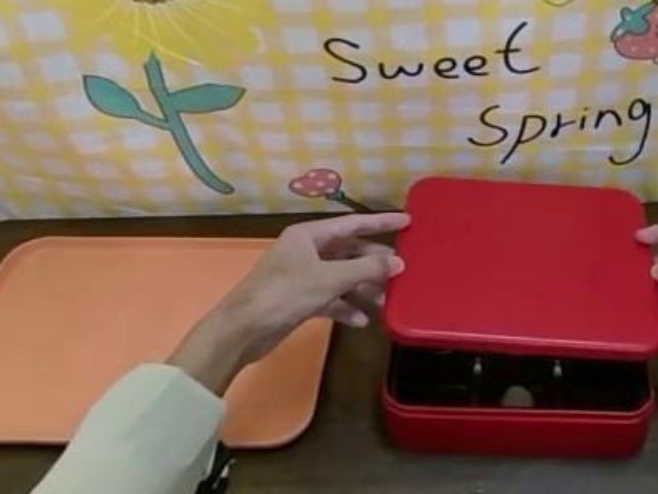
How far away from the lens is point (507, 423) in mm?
558

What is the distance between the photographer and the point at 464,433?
0.568 meters

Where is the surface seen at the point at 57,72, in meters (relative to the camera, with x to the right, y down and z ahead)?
(-0.207, -0.153, 0.666)

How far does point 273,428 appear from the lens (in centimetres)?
62.5

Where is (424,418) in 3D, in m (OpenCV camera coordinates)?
(0.065, 0.125, 0.562)

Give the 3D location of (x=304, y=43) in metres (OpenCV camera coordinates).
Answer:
(-0.018, -0.166, 0.595)

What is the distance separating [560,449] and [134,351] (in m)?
0.313

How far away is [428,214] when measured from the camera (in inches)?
23.76

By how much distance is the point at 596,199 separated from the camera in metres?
0.608

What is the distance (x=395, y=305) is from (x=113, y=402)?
0.176 meters

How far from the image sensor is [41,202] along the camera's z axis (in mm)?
836

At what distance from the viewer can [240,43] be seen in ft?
1.992

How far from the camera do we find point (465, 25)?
0.573 metres

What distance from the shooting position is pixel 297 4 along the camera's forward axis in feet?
1.850
